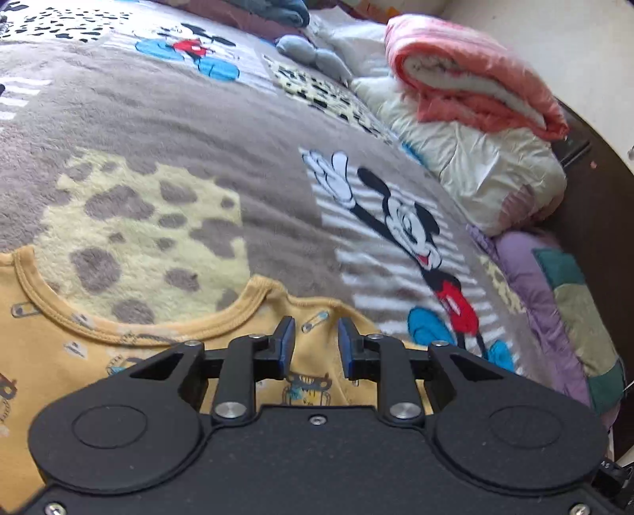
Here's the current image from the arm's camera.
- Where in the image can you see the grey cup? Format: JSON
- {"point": null}
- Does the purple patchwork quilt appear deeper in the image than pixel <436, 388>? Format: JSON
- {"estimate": true}
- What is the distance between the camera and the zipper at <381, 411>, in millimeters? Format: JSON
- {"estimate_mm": null}
